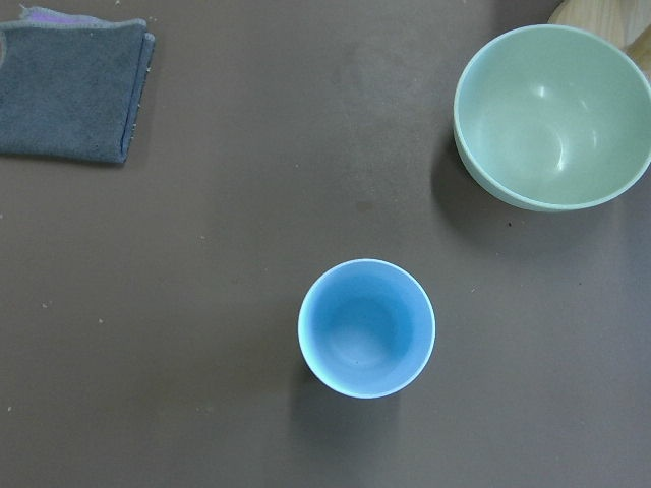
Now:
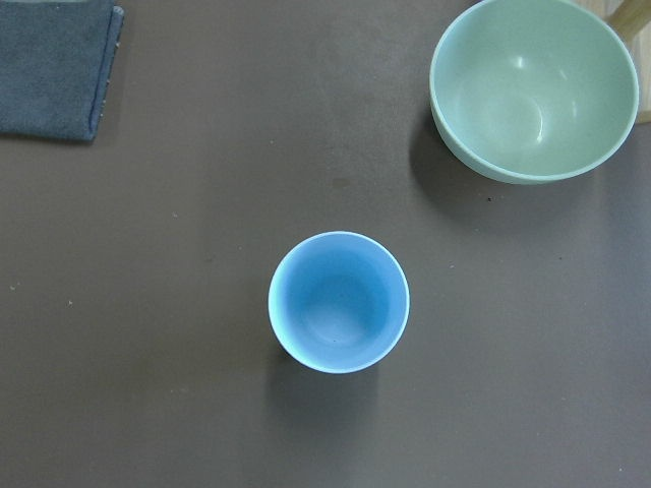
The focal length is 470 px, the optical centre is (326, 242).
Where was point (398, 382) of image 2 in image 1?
[419, 404]
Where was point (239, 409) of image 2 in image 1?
[263, 428]
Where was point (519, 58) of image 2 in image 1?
[541, 87]
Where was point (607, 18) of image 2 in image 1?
[626, 47]
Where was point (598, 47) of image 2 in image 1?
[619, 78]
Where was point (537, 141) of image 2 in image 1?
[557, 169]
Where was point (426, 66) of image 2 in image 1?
[448, 93]
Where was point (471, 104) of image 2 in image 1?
[492, 131]
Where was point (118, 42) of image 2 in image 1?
[149, 67]
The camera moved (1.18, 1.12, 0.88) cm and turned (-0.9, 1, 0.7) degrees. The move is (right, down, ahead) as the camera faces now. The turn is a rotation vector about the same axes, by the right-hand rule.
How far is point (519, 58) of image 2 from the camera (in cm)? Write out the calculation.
Same point in image 1: (541, 87)
Lens distortion: small
With the camera's turn undone = (541, 87) rotated by (0.9, -1, -0.7) degrees = (530, 77)
Disparity in y = 77 - 58 = 19 px
Pixels from centre = 77 - 242 = -165 px
Depth = (focal length · move down - pixels from centre · move ahead) / disparity = (470 · 1.12 - (-165) · 0.88) / 19 = (526.4 - (-145.2)) / 19 = 671.6 / 19 = 35.3 cm
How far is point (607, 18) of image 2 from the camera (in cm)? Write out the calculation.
Same point in image 1: (626, 47)
Lens distortion: small
With the camera's turn undone = (626, 47) rotated by (0.9, -1, -0.7) degrees = (614, 37)
Disparity in y = 37 - 18 = 19 px
Pixels from centre = 37 - 242 = -205 px
Depth = (focal length · move down - pixels from centre · move ahead) / disparity = (470 · 1.12 - (-205) · 0.88) / 19 = (526.4 - (-180.4)) / 19 = 706.8 / 19 = 37.2 cm
